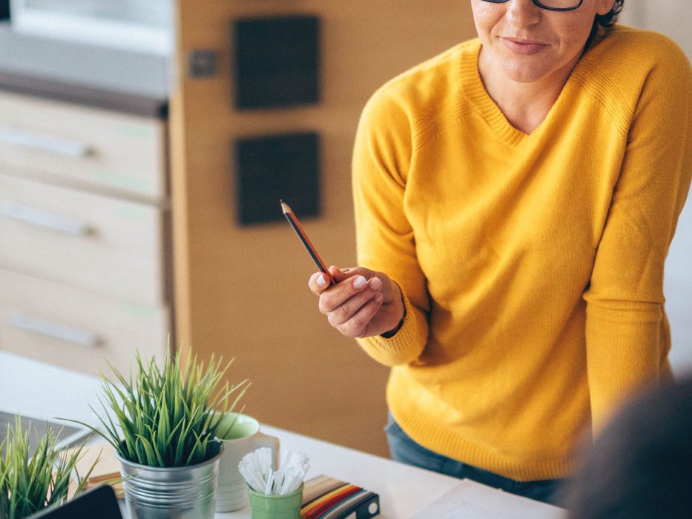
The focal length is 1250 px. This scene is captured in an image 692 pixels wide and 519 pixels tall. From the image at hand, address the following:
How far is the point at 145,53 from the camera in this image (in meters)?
2.62

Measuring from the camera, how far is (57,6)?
292 cm

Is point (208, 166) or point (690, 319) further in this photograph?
point (690, 319)

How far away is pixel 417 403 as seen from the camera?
1601 mm

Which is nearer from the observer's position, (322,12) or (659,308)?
(659,308)

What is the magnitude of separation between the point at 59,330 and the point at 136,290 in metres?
0.27

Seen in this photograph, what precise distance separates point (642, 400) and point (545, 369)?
1062 millimetres

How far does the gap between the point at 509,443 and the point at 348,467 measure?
8.0 inches

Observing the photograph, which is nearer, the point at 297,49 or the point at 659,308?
the point at 659,308

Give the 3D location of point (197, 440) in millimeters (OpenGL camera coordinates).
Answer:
(-144, -175, -1211)

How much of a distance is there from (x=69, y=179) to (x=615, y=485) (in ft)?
8.02

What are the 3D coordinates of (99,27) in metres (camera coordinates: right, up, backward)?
(-0.54, 0.51, -2.75)

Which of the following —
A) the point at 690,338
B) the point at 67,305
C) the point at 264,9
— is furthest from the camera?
the point at 690,338

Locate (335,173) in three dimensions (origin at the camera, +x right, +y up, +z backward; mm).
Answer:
(-21, 174, -2512)

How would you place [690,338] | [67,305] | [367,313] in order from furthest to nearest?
[690,338] > [67,305] > [367,313]

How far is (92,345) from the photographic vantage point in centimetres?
281

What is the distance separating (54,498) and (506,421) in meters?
0.58

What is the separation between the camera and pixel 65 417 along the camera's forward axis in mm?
1564

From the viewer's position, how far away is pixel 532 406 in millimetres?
1508

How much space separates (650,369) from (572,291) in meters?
0.12

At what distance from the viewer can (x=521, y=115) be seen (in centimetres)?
146

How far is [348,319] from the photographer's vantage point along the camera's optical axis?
4.51ft

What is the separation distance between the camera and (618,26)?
1476 mm
